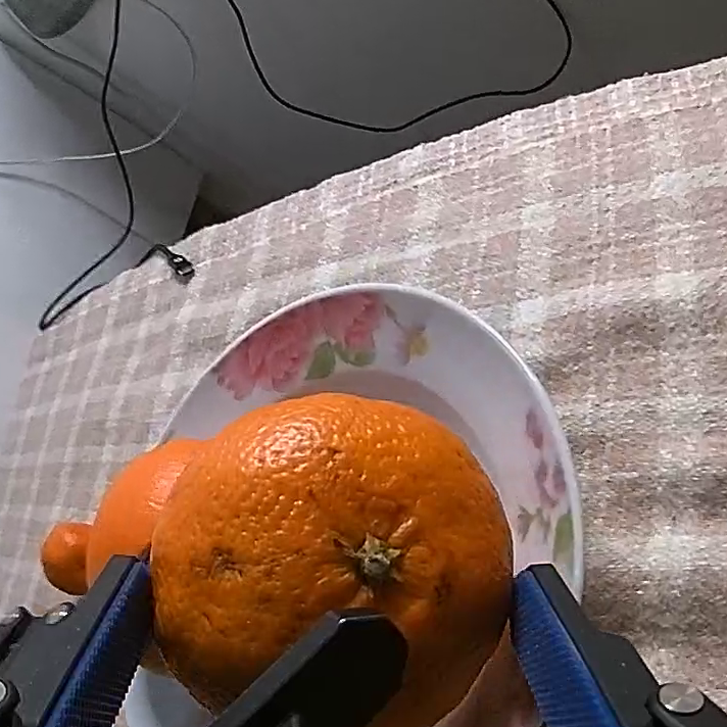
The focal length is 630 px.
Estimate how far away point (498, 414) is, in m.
0.15
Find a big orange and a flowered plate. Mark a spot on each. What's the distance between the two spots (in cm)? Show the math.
Big orange: pixel (324, 501), depth ≈ 10.2 cm
Flowered plate: pixel (375, 340), depth ≈ 19.4 cm
Gap across the image ≈ 3.9 cm
Depth gap = 19.4 - 10.2 = 9.2 cm
Straight-line distance = √(gap across the image² + depth gap²) = √(3.9² + 9.2²) = 10.0 cm
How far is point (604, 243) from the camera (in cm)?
17.8
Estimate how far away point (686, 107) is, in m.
0.17
